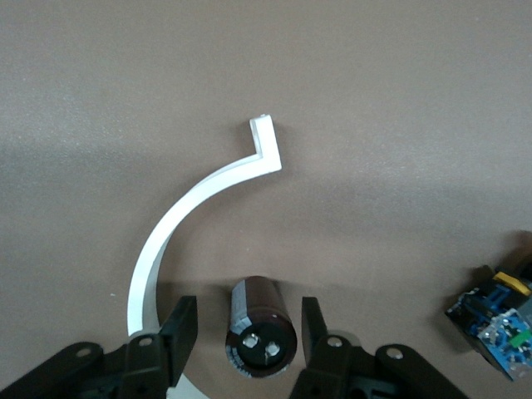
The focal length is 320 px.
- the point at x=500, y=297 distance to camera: 17 cm
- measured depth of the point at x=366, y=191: 18 cm
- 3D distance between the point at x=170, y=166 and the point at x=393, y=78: 13 cm
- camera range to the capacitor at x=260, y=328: 13 cm
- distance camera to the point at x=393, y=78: 17 cm
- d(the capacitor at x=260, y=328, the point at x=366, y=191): 9 cm
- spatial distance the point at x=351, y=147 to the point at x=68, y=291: 17 cm
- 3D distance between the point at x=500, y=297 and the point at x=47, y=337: 24 cm
